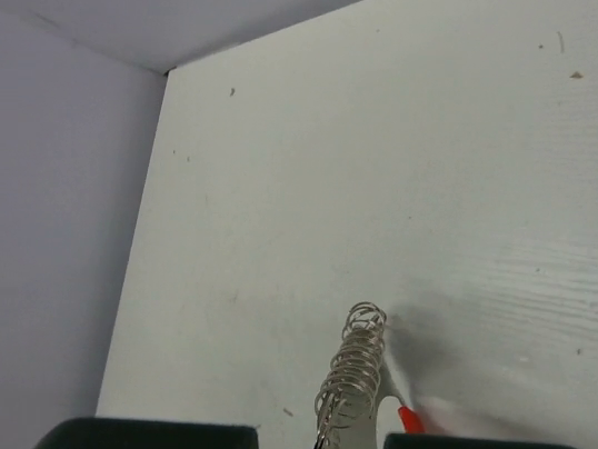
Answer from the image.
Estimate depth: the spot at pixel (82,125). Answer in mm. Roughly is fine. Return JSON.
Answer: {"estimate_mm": 624}
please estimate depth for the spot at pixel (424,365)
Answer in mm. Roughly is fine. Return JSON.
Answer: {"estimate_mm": 266}
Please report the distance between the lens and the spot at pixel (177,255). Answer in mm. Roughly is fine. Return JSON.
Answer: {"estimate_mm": 507}
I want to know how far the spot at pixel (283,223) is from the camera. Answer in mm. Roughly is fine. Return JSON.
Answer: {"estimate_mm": 370}
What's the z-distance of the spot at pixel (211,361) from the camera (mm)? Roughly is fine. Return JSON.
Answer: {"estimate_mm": 441}
